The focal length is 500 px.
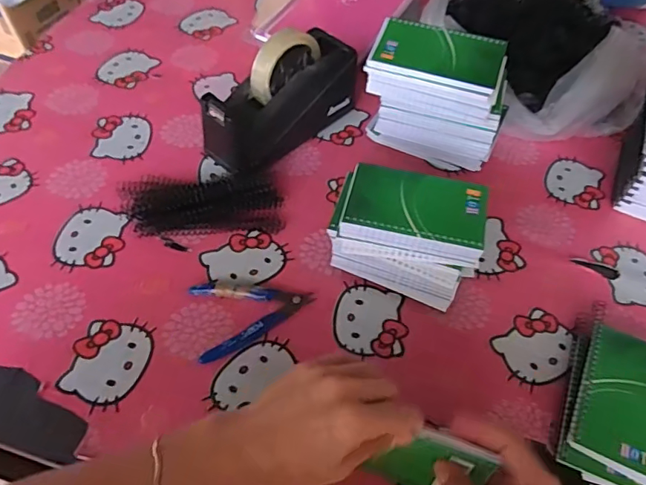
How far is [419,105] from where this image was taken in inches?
21.45

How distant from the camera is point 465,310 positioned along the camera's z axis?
516 millimetres

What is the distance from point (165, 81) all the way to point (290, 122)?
0.239 m

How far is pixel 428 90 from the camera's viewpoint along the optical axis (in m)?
0.527

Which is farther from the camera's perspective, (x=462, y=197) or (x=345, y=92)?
(x=345, y=92)

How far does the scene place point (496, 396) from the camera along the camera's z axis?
1.514 feet

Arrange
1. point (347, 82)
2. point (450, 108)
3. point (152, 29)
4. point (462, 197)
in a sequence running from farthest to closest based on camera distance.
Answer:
1. point (152, 29)
2. point (347, 82)
3. point (450, 108)
4. point (462, 197)

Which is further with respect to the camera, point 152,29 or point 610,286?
point 152,29

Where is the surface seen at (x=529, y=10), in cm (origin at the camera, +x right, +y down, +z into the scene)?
(28.4, -31.8, 67.6)

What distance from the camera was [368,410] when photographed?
32.9 cm

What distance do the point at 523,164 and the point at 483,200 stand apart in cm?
21.1

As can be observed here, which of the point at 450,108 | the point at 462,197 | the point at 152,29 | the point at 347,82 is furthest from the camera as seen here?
the point at 152,29

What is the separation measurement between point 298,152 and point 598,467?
1.557 ft

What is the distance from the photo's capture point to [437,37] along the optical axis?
53.9 centimetres

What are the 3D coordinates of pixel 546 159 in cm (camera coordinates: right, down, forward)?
(29.7, -11.0, 64.7)

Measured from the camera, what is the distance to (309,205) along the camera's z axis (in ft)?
1.961

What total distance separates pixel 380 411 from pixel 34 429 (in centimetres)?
31.3

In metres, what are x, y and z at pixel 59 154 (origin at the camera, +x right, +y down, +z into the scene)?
(-0.325, -0.108, 0.648)

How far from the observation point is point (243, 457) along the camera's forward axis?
1.036 ft

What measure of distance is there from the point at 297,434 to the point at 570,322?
0.335m

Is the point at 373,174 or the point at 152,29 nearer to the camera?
the point at 373,174

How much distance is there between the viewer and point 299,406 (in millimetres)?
321

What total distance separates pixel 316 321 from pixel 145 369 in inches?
6.56
